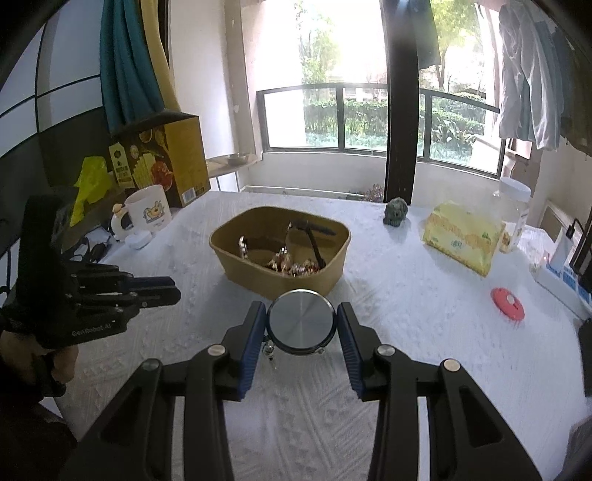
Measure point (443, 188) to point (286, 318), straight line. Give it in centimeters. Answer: 197.4 cm
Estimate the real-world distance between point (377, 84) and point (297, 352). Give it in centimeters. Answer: 201.1 cm
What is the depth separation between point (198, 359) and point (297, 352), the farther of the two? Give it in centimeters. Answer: 3.4 cm
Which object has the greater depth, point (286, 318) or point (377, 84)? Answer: point (377, 84)
